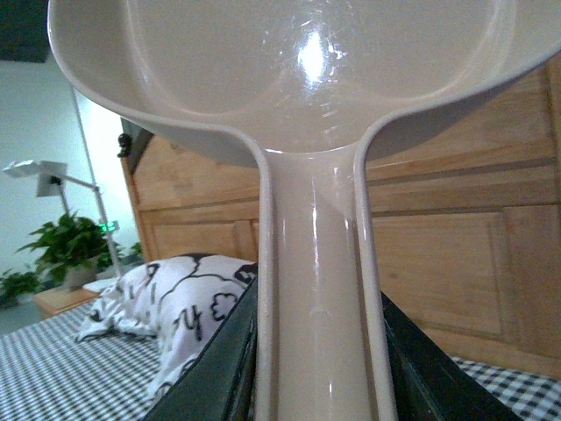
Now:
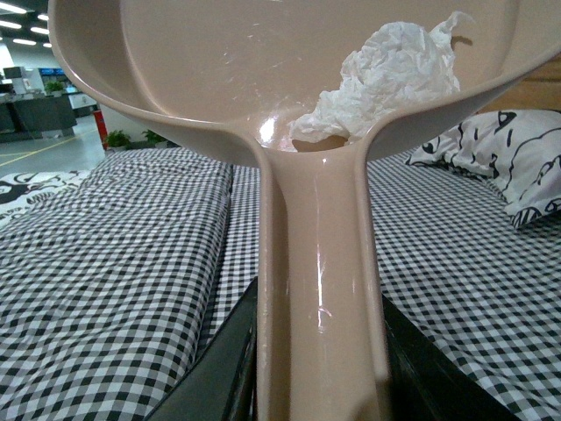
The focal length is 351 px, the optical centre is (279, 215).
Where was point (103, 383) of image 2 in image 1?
out of view
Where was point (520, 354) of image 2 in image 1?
out of view
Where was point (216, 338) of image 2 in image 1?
on the gripper
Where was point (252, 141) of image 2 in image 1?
moved
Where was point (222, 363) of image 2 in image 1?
on the gripper
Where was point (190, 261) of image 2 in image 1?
hidden
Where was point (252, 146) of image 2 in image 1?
moved
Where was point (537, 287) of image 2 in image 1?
out of view
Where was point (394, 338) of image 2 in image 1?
on the gripper
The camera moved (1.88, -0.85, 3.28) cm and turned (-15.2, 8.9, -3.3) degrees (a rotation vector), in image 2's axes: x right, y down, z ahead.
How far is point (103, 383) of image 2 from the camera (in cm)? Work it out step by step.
In image 1: out of view, so can't triangulate
Depth by eye ≈ 35.1 cm
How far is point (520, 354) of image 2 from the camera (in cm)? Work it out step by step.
In image 1: out of view, so can't triangulate
Depth by eye ≈ 44.3 cm
